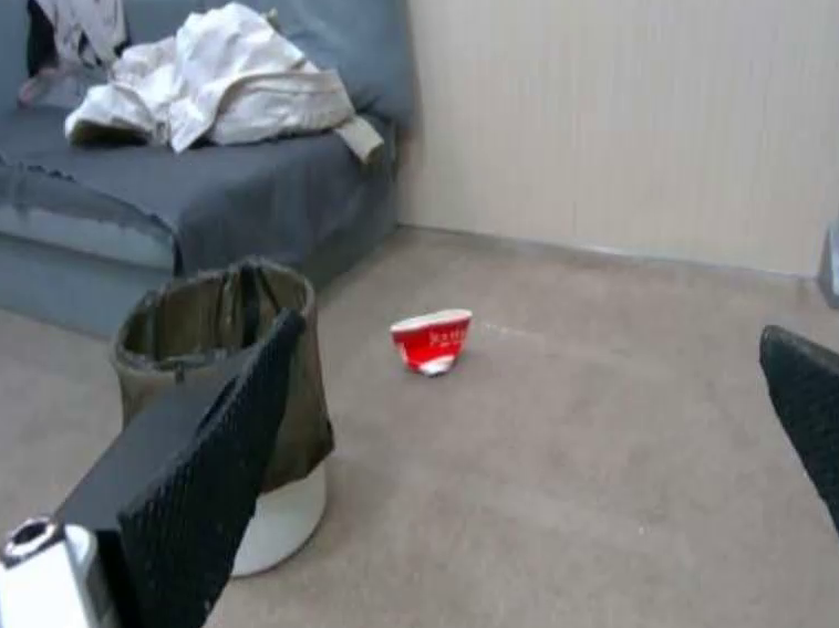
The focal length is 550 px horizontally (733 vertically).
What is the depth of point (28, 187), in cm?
109.2
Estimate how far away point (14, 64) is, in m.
1.696
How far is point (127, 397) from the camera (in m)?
0.600
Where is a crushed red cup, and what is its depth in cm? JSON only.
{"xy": [430, 342], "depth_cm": 104.7}
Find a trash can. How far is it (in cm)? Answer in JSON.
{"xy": [193, 327], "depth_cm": 76.0}
